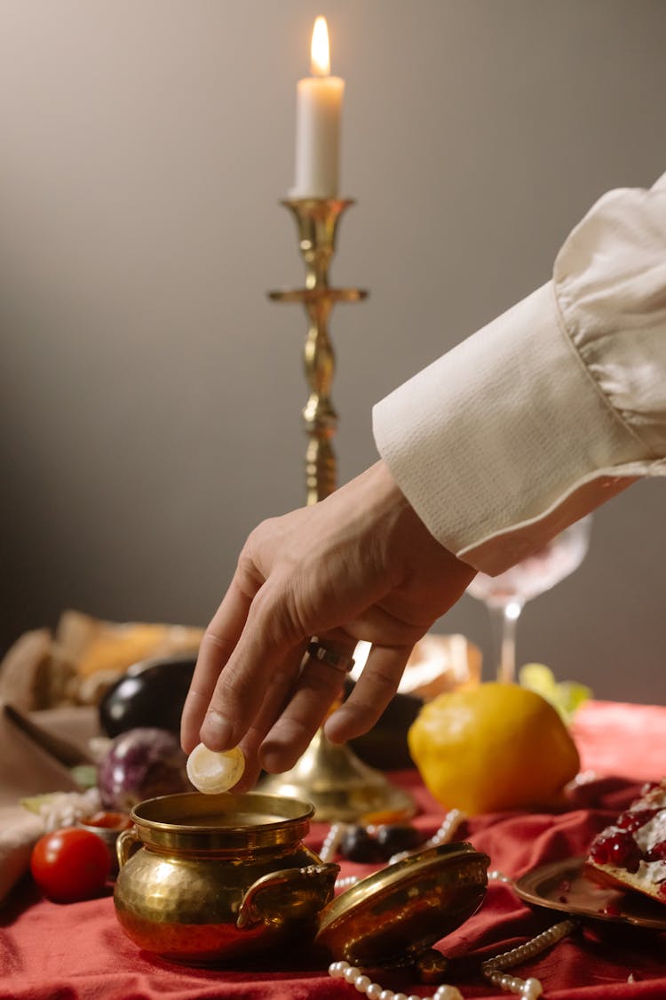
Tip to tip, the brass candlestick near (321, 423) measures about 13.3 inches.
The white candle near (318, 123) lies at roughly 38.9 inches from the camera.
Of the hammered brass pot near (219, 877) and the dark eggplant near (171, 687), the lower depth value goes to the hammered brass pot.
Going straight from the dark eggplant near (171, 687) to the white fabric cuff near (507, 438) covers 16.4 inches.
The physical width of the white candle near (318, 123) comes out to 0.9 inches.
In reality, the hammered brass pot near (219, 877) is 3.3 inches wide.
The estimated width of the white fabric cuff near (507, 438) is 3.3 inches.
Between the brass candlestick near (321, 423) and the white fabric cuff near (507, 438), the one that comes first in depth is the white fabric cuff.
